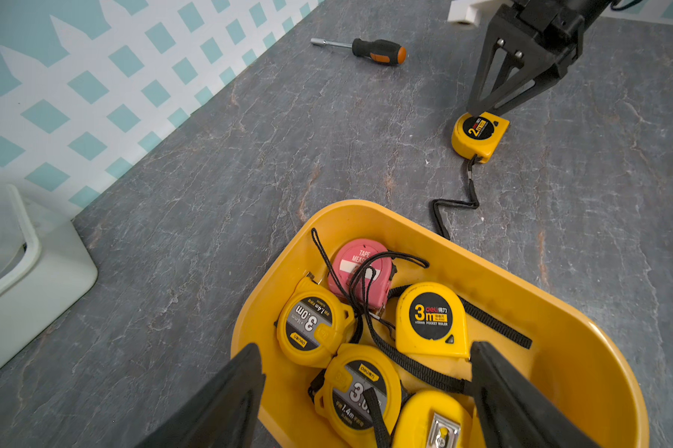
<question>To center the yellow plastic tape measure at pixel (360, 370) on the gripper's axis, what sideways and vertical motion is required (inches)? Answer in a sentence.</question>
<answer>The sideways and vertical offset from the gripper's axis to the yellow plastic tape measure at pixel (360, 370) is 0.1 inches left and 3.6 inches down.</answer>
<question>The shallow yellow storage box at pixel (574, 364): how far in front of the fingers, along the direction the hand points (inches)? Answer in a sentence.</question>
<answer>The axial distance from the jaws to the shallow yellow storage box at pixel (574, 364) is 1.9 inches.</answer>
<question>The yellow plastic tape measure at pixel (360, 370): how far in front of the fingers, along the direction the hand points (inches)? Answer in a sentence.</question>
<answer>The axial distance from the jaws to the yellow plastic tape measure at pixel (360, 370) is 2.2 inches.</answer>
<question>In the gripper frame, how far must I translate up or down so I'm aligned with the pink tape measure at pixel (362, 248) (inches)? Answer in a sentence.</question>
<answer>The up/down offset of the pink tape measure at pixel (362, 248) from the tool axis, in the tool frame, is 1.9 inches down.</answer>
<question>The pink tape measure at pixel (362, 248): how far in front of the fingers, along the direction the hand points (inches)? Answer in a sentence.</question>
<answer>The axial distance from the jaws to the pink tape measure at pixel (362, 248) is 5.6 inches.</answer>
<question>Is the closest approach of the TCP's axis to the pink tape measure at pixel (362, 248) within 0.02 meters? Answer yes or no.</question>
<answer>No</answer>
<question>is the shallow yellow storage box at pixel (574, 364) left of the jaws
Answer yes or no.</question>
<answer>No</answer>
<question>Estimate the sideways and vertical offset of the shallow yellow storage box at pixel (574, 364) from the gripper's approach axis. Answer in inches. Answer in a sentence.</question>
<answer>To line the gripper up with the shallow yellow storage box at pixel (574, 364) in its own frame, it should move 5.7 inches right and 3.0 inches down.</answer>
